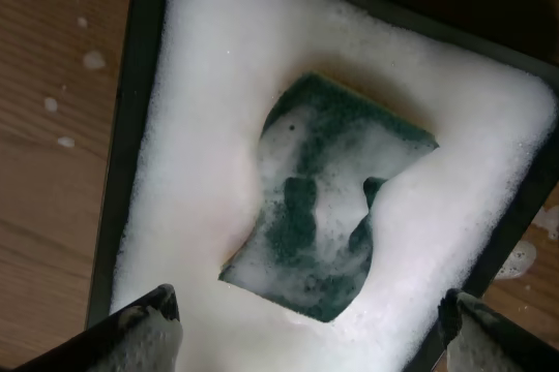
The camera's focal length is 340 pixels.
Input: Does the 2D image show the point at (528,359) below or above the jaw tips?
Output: Below
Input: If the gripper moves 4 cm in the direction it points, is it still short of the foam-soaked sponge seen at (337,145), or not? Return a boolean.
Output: True
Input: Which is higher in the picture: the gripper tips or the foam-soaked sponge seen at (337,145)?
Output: The foam-soaked sponge seen at (337,145)
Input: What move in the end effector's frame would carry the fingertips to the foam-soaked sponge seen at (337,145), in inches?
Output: 0.6 to the right, 0.8 up, 3.0 forward
